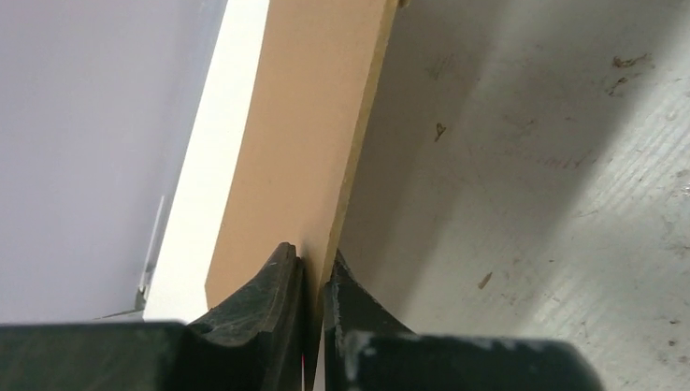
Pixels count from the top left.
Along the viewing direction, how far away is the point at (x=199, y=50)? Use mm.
456
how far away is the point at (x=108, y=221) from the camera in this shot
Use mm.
511
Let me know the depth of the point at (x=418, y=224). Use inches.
10
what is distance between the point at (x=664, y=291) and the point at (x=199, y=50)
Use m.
0.46
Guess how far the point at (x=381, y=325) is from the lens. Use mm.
78
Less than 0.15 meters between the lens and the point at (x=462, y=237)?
no
